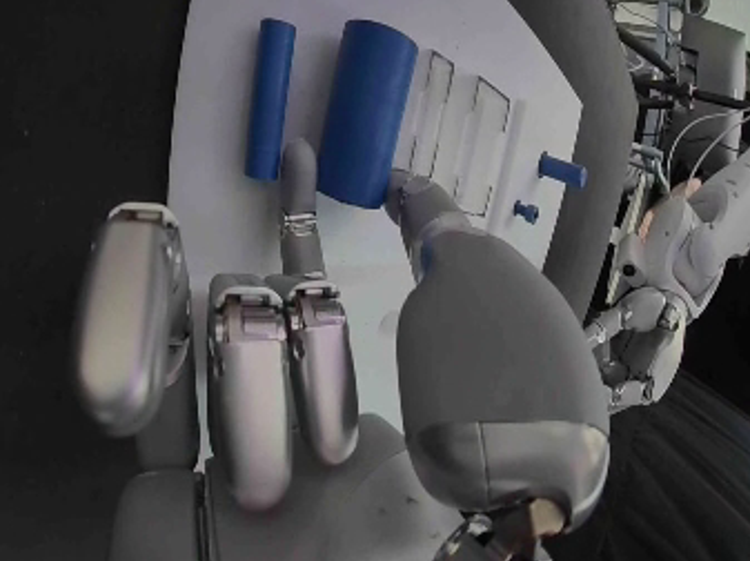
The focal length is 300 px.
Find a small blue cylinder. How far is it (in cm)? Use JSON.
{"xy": [375, 72], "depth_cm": 11.0}
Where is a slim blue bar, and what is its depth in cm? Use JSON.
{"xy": [575, 176], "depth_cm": 21.6}
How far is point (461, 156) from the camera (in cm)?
16.9
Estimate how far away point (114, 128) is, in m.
0.092
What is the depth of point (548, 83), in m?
0.234
